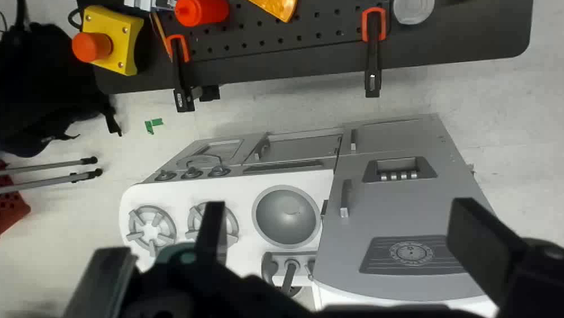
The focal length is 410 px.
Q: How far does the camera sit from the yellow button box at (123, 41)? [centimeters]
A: 55.9 centimeters.
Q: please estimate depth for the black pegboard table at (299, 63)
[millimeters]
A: 571 millimeters.
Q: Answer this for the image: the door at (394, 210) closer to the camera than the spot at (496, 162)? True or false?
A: True.
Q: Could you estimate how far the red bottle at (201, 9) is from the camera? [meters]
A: 0.488 meters.
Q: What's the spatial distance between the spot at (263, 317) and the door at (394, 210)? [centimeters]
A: 62.7 centimeters.
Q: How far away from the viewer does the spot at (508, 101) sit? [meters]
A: 1.221 meters.
